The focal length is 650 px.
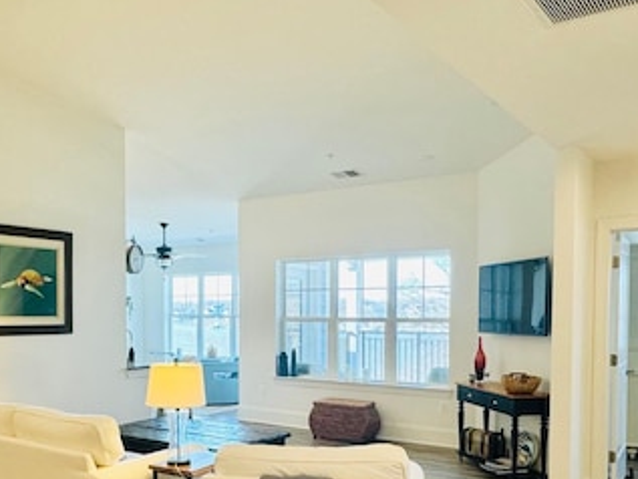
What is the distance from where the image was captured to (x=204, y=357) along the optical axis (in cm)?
1216

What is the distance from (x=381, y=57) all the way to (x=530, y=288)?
7.72 ft

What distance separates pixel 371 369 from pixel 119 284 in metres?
3.19

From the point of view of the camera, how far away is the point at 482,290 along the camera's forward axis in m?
6.80

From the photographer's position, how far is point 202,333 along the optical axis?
1244cm

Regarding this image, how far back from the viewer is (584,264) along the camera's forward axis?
489 centimetres

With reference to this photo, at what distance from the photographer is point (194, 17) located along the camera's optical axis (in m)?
4.81

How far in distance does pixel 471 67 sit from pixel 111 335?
4301 millimetres

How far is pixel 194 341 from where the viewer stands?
1253cm

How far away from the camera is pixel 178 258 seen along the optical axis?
12674 millimetres

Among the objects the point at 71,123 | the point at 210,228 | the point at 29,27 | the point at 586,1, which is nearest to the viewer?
the point at 586,1

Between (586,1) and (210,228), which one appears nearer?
(586,1)

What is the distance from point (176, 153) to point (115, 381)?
2.61 meters

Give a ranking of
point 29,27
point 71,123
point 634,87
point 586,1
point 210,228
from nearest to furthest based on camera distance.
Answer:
point 586,1, point 634,87, point 29,27, point 71,123, point 210,228

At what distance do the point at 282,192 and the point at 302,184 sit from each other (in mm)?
429

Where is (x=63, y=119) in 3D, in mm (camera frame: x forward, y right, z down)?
(5852, -2325, -1068)

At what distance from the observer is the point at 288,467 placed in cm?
283

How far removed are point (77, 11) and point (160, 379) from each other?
2.85m

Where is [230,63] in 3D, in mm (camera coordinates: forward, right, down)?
(5370, -730, -1369)

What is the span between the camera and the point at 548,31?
2.79m

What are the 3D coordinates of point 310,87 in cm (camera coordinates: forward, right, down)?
(568, -10, -123)

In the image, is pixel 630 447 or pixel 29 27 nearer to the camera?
pixel 29 27

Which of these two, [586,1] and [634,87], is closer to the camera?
[586,1]
